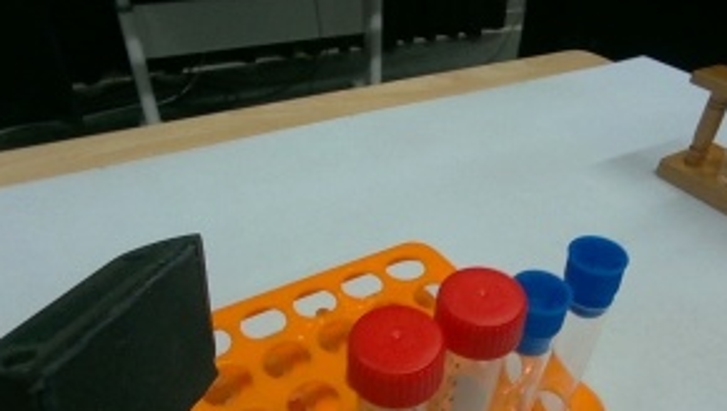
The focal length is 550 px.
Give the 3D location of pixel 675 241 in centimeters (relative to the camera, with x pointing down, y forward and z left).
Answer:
(2.4, 33.9, -20.7)

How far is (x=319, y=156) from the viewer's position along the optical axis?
42.9 cm

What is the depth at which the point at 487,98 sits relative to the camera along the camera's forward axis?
529 millimetres

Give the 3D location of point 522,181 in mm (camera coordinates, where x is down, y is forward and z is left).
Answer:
(-18, 400, -120)

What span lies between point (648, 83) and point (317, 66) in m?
1.855

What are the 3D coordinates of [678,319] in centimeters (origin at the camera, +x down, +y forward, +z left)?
(6.3, 28.1, -17.5)

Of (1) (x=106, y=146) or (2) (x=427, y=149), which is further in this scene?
(1) (x=106, y=146)

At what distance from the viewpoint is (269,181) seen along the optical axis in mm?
399

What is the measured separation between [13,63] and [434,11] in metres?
1.618

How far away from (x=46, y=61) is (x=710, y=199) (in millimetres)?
1618

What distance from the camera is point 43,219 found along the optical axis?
0.362 meters

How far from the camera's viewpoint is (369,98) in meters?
0.573

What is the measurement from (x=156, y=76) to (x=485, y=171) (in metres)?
1.970

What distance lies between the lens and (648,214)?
0.365 metres

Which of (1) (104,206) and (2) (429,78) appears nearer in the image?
(1) (104,206)

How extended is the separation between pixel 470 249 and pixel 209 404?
192 mm

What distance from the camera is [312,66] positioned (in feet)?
7.566

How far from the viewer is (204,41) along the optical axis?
1.737 m

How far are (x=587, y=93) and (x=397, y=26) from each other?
6.585 feet

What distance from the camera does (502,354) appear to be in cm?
11.9

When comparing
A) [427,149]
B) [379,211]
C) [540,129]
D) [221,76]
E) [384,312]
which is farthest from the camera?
[221,76]

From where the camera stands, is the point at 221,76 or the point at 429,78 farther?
the point at 221,76

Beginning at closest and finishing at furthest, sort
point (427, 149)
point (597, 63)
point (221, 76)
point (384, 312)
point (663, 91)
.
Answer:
point (384, 312) → point (427, 149) → point (663, 91) → point (597, 63) → point (221, 76)
